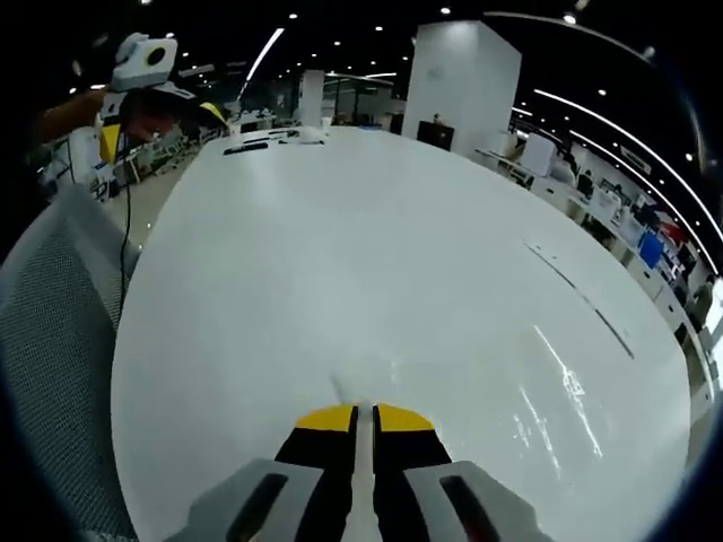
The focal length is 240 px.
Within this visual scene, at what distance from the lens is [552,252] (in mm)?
356

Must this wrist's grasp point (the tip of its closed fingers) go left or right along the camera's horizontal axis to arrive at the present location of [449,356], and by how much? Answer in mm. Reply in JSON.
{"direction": "right", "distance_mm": 57}

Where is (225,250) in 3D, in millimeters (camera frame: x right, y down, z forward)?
(-158, -48, 241)

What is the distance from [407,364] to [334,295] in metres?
0.09

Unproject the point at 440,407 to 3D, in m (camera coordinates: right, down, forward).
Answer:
(0.053, 0.080, 0.144)

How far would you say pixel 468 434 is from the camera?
0.13 meters

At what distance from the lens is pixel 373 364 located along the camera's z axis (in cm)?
16.5

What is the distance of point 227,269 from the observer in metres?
0.22

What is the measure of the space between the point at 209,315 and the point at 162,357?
58 mm

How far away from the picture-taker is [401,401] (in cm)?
14.6

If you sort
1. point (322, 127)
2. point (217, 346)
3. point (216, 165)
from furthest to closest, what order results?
point (322, 127)
point (216, 165)
point (217, 346)

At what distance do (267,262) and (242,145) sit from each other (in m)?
0.86

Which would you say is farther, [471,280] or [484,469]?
[471,280]

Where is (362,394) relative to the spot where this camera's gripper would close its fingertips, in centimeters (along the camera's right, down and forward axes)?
(-1.2, 1.3, 2.0)

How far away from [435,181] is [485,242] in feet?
0.93

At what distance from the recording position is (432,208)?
386mm

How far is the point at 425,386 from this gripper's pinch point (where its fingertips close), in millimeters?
45

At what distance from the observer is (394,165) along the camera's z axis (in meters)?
0.59

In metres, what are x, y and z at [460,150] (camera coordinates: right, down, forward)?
(1.107, -1.595, 2.195)

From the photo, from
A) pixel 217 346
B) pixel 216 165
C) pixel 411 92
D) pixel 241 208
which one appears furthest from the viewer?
pixel 411 92

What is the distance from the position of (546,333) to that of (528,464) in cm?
14.8

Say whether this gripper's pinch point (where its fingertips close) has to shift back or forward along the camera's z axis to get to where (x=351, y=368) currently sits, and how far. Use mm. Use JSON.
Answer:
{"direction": "forward", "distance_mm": 34}

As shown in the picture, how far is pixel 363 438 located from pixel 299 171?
1.713ft

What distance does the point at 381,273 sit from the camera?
23.9cm

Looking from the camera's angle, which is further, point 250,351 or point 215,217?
point 215,217

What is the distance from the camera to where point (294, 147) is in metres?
0.71
